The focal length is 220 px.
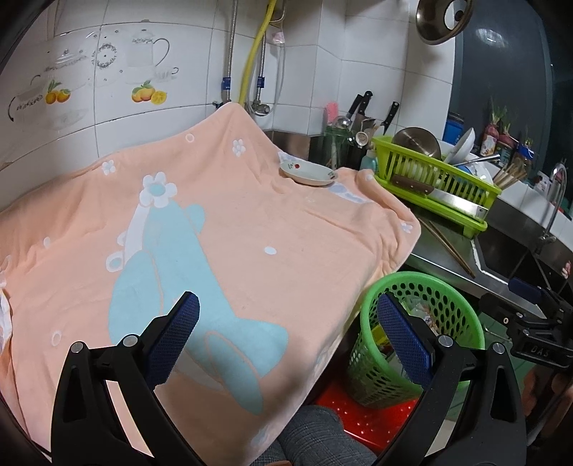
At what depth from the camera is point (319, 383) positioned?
43.3 centimetres

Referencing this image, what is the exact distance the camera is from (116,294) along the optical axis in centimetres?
24.4

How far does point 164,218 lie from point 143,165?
0.15 m

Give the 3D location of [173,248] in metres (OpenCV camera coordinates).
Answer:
(-0.200, 0.031, 0.348)

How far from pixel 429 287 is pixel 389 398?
249 millimetres

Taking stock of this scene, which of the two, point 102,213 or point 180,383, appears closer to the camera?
point 180,383

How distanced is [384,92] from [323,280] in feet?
2.70

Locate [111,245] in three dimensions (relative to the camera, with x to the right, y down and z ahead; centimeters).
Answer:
(-34.3, 2.9, 32.7)

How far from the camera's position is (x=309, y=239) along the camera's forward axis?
411 mm

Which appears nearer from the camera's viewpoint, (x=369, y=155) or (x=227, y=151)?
(x=227, y=151)

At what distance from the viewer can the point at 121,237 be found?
35.2cm

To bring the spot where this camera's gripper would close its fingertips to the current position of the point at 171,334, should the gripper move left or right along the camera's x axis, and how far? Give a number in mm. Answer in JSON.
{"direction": "left", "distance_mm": 50}

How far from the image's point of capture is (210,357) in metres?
0.21

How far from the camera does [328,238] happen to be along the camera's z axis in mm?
416

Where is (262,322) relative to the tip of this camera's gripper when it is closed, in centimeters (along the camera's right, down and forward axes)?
(-3.2, 7.9, 12.7)

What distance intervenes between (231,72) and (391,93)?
62.0 centimetres

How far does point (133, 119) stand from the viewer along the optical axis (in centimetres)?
37.9

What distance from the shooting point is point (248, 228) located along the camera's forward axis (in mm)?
425

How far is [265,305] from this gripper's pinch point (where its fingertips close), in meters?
0.17

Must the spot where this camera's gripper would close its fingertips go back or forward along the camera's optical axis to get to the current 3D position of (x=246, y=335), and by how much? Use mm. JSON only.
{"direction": "forward", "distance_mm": 108}

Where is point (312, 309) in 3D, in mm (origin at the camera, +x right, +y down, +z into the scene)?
(33, 105, 282)

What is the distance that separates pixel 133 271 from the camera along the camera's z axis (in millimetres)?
289

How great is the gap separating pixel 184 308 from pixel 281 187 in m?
0.51

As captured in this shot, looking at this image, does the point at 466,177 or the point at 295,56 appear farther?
the point at 295,56

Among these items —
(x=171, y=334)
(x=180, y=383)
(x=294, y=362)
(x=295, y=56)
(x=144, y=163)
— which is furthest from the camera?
(x=295, y=56)

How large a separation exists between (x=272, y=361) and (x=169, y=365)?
0.564ft

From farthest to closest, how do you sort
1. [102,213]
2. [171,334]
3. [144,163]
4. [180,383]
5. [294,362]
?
1. [144,163]
2. [102,213]
3. [294,362]
4. [180,383]
5. [171,334]
